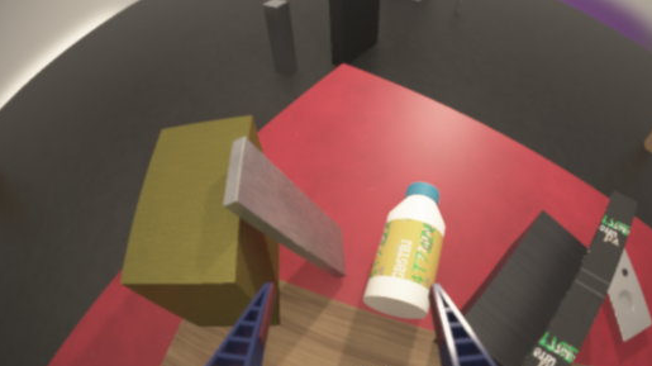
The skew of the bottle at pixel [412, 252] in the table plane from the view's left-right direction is 70 degrees.
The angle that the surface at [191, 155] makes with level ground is 0 degrees.
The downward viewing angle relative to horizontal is 54 degrees.
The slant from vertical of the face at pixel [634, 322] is 90 degrees.
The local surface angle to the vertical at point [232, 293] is 0 degrees.
